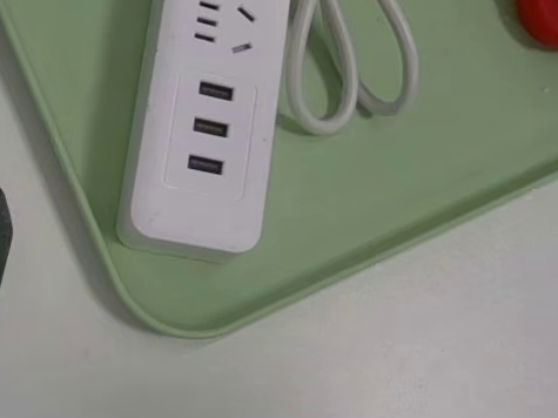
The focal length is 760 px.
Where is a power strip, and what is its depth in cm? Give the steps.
Position in the image: (213, 58)
Edge pixels: (152, 22), (285, 41)
Apparent size = √((285 - 152)² + (41 - 22)²) = 134 px
True size ≈ 5.0 cm
Distance from the camera = focal length · true size / apparent size = 760 · 5.0 / 134 = 28.4 cm
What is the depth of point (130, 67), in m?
0.299
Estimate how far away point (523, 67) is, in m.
0.353
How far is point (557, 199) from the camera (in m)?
0.352
